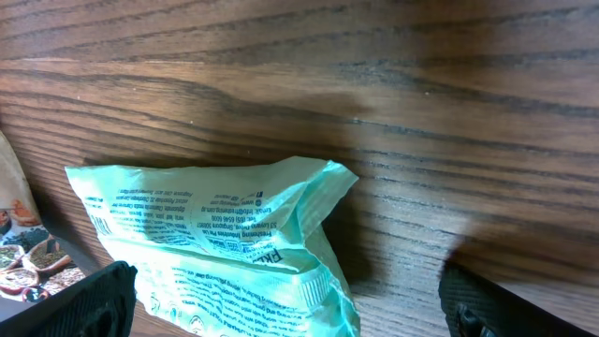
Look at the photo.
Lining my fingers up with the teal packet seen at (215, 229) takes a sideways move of 2 centimeters left.
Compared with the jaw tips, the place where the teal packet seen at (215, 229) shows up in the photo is higher.
